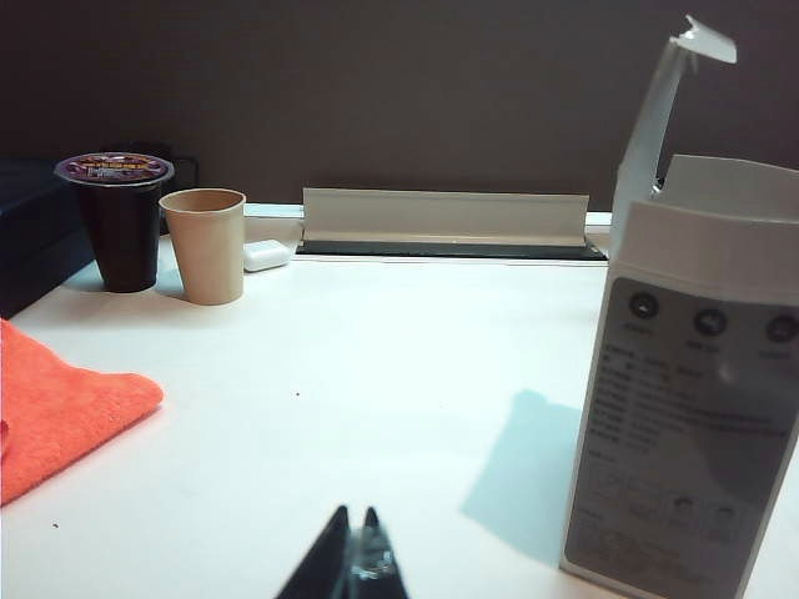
- Is the orange cloth near (63, 411) at a distance of less than 30 inches from the tips of the gripper fingers?
- yep
